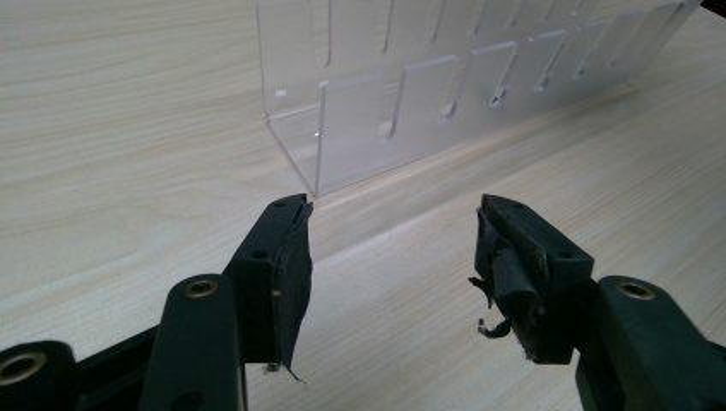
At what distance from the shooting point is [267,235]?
8.3 centimetres

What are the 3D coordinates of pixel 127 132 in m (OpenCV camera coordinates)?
(-0.129, -0.040, 0.203)

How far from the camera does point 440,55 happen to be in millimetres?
252

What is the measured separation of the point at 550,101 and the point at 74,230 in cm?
28.3

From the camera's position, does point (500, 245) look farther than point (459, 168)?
No

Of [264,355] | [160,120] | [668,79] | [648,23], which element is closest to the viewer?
[264,355]

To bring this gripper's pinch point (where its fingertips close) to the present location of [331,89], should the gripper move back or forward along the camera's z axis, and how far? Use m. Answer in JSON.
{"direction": "forward", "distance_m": 0.026}

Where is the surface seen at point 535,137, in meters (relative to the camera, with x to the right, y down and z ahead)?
(0.116, -0.046, 0.251)

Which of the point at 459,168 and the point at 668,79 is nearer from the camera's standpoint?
the point at 459,168

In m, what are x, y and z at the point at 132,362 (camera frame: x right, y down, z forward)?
(-0.040, 0.027, 0.064)

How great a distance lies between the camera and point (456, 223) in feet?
0.649

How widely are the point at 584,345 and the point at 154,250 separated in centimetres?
16.5

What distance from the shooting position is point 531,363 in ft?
0.520

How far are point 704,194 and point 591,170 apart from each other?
7.7 centimetres

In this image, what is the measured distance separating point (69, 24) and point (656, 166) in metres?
0.414

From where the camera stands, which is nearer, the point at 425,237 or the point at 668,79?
the point at 425,237

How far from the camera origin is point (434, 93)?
6.89 inches

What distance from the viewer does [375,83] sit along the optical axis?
149mm

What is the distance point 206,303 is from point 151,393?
19mm

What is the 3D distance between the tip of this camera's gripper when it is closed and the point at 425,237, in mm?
80

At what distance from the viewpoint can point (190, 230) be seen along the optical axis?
0.569 feet

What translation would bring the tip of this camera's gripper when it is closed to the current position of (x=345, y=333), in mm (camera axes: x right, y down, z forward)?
(-17, 46, 42)

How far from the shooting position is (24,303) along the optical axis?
14.4 cm

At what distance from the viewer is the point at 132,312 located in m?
0.148

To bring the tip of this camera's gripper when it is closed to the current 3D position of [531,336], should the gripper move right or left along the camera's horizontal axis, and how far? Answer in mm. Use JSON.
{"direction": "right", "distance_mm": 26}

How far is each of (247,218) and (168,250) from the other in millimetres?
37

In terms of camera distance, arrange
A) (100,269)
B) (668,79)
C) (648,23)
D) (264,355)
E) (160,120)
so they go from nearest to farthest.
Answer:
(264,355) < (100,269) < (160,120) < (648,23) < (668,79)
